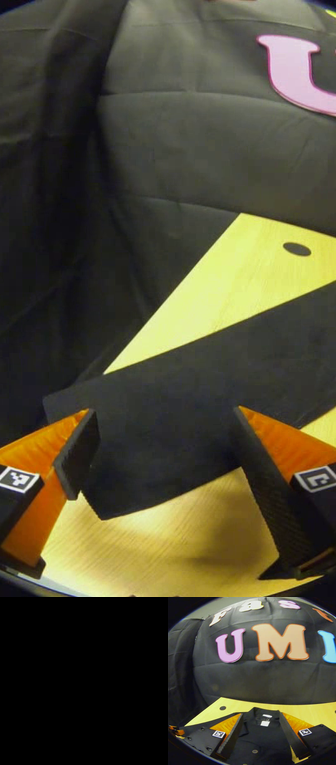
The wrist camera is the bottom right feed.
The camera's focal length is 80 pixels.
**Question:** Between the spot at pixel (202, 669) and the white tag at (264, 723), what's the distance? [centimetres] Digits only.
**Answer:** 77.2

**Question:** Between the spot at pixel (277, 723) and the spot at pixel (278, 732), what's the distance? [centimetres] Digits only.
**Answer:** 5.7

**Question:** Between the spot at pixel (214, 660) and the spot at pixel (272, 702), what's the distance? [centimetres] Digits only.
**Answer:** 62.8

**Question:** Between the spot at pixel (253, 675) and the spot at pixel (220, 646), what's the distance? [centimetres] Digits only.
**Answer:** 40.3

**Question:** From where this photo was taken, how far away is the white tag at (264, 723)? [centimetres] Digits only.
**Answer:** 29.7

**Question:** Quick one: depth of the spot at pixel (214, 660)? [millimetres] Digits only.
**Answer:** 619

